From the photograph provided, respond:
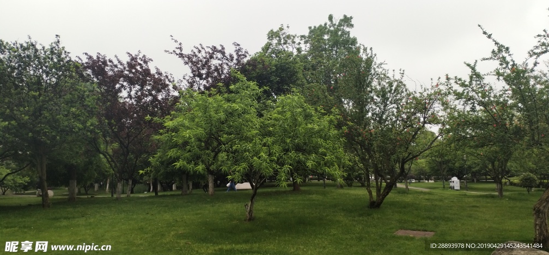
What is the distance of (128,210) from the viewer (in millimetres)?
19567

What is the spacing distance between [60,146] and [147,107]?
685 centimetres

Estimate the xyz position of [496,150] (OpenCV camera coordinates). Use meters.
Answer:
(8.81, 0.90, 12.69)

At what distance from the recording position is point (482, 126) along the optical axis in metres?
12.0

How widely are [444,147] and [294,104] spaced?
28.6 feet

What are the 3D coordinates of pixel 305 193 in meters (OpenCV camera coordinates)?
(2.65, 5.60, 27.09)

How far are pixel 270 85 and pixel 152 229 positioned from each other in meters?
18.7

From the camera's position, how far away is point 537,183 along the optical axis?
1371 inches

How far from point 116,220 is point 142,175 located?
26.0 meters

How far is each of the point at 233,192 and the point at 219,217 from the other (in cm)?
1532

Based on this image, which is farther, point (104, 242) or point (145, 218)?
point (145, 218)

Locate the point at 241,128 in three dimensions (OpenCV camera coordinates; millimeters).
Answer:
(-1354, 32, 13143)

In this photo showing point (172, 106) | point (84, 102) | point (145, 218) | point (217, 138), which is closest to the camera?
point (217, 138)

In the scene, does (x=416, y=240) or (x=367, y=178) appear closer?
(x=416, y=240)

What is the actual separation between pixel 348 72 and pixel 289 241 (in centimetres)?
1095

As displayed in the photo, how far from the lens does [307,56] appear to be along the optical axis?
37.0 metres

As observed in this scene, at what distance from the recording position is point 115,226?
14610mm

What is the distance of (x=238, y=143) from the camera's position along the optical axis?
42.2ft

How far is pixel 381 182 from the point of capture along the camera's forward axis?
19.9 m

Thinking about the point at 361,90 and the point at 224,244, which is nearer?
the point at 224,244

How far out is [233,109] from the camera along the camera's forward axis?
42.4 ft

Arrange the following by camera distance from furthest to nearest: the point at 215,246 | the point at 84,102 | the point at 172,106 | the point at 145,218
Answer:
the point at 172,106
the point at 84,102
the point at 145,218
the point at 215,246

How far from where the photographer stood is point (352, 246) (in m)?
11.2
